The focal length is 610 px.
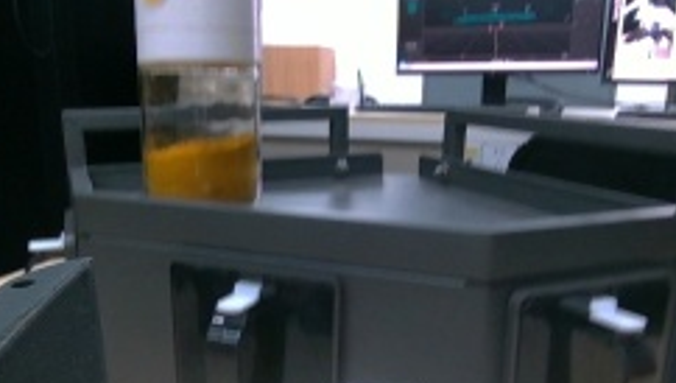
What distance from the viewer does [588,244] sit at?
226 millimetres

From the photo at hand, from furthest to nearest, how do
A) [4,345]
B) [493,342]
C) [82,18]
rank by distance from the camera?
1. [82,18]
2. [493,342]
3. [4,345]

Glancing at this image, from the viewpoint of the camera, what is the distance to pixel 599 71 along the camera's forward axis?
1800 millimetres

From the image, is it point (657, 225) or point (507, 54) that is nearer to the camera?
point (657, 225)

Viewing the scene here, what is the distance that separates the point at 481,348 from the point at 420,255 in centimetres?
3.9

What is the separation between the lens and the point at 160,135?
30.7cm

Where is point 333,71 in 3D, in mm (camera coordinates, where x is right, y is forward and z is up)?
(-30, 4159, 796)

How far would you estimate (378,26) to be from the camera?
415.1cm

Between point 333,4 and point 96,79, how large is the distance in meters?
2.884

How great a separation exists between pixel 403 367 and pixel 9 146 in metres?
1.696

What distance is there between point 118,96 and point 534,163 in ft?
3.517

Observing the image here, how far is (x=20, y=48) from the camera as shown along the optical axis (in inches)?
64.24

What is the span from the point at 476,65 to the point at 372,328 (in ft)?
5.949

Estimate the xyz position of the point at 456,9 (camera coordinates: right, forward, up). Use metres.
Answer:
(0.366, 1.938, 0.557)

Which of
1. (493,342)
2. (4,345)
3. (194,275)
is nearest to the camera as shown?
(4,345)

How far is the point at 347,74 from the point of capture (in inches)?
168.20

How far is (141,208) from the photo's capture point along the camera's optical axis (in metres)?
0.265

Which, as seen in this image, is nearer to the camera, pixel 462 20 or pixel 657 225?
pixel 657 225

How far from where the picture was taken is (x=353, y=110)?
75.21 inches

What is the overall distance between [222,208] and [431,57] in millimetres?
1817

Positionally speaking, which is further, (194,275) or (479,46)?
(479,46)

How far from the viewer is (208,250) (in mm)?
253

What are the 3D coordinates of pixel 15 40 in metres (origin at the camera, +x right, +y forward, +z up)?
(-0.852, 1.622, 0.396)
